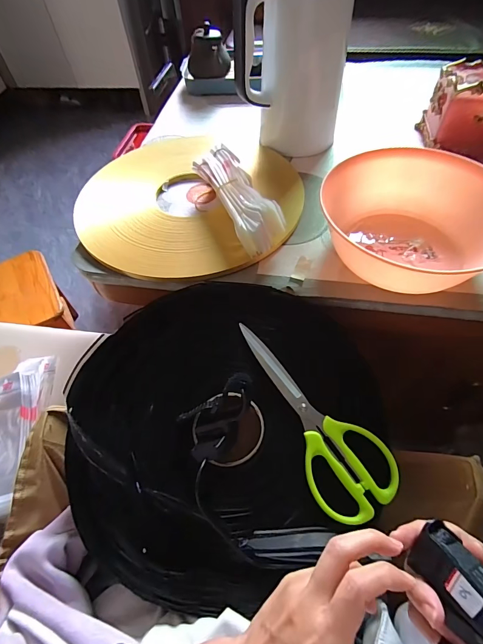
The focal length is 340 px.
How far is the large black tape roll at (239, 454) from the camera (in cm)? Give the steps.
Opposite edges: (64, 465), (397, 467)
Physical size across the line of sight ~ 37.9 cm
Apparent size = sqrt((397 - 64)**2 + (467 - 465)**2) = 333 px
Distance = focal length * physical size / apparent size = 340 * 37.9 / 333 = 38.7 cm
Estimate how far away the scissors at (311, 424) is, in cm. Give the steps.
Opposite edges: (239, 327), (398, 486)
Physical size across the line of sight ~ 26.1 cm
Apparent size = sqrt((398 - 239)**2 + (486 - 327)**2) = 225 px
Distance = focal length * physical size / apparent size = 340 * 26.1 / 225 = 39.4 cm
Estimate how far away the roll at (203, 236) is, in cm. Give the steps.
Opposite edges: (74, 207), (303, 207)
Physical size across the line of sight ~ 39.1 cm
Apparent size = 303 - 74 = 229 px
Distance = focal length * physical size / apparent size = 340 * 39.1 / 229 = 58.1 cm
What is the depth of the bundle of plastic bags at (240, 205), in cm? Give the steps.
Opposite edges: (212, 148), (275, 248)
Physical size across the line of sight ~ 18.3 cm
Apparent size = sqrt((275 - 212)**2 + (248 - 148)**2) = 118 px
Distance = focal length * physical size / apparent size = 340 * 18.3 / 118 = 52.7 cm
